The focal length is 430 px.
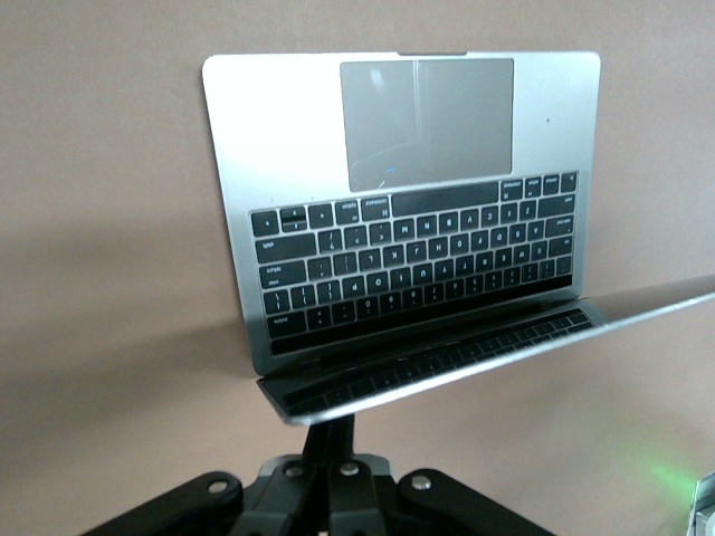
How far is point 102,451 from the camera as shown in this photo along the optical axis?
0.960 feet

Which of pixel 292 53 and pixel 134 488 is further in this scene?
pixel 134 488

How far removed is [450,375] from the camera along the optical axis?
0.268 m

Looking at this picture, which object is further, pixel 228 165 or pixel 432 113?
pixel 432 113

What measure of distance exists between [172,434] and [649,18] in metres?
0.498

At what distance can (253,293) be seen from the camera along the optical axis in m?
0.295

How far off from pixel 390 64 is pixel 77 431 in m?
0.320

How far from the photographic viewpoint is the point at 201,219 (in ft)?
0.904

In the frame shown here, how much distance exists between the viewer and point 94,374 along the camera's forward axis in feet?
0.911

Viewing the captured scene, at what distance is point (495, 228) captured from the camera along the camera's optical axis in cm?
35.2

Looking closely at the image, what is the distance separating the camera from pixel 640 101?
375 mm

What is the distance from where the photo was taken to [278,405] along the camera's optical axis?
258 mm

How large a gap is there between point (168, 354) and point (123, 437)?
6.7 cm

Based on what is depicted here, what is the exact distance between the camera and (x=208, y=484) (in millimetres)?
109

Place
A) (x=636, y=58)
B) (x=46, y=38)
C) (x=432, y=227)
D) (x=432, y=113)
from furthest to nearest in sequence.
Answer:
(x=636, y=58) → (x=432, y=227) → (x=432, y=113) → (x=46, y=38)

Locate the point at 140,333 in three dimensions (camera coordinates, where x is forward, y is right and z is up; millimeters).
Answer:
(281, -144, -39)

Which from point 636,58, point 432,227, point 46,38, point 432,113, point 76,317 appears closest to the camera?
point 46,38

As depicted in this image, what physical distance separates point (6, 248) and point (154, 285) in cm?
7.9

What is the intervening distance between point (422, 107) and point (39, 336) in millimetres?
288

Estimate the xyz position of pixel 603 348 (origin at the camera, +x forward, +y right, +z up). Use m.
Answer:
(0.447, 0.253, -0.079)

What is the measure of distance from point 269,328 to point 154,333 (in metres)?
0.075

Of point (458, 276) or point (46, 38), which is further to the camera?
point (458, 276)

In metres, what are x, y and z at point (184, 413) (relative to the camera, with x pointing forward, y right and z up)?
(0.306, -0.125, -0.100)
